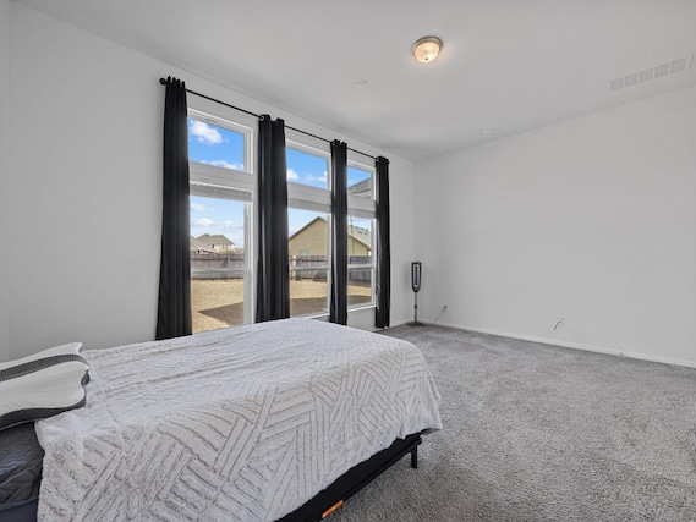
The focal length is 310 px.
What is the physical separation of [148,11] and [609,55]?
3.91 m

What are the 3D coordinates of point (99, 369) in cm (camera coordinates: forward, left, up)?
(157, 123, -54)

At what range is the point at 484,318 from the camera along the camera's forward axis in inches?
195

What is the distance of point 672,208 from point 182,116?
211 inches

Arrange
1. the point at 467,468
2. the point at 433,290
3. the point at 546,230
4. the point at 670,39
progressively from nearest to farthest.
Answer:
the point at 467,468 → the point at 670,39 → the point at 546,230 → the point at 433,290

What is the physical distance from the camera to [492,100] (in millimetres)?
3547

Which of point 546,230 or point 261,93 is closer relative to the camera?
point 261,93

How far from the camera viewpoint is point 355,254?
516 centimetres

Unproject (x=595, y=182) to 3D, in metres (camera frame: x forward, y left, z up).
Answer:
(3.87, -3.24, 1.03)

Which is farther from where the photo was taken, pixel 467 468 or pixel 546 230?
pixel 546 230

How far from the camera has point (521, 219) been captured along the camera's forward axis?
4543mm

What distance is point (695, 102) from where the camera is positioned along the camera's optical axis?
3.18 meters

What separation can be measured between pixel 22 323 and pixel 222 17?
108 inches

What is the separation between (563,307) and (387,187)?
3.19m

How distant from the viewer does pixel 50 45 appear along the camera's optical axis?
8.05 ft

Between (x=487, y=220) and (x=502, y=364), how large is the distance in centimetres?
242

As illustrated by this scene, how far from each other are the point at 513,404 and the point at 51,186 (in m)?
4.09

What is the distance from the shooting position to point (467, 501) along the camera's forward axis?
153 centimetres

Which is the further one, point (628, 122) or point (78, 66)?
point (628, 122)

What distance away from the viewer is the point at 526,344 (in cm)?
426

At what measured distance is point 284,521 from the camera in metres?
1.18

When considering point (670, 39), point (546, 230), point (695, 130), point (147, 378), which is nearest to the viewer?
point (147, 378)

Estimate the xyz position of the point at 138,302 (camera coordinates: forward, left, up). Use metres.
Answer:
(2.83, 1.87, -0.37)
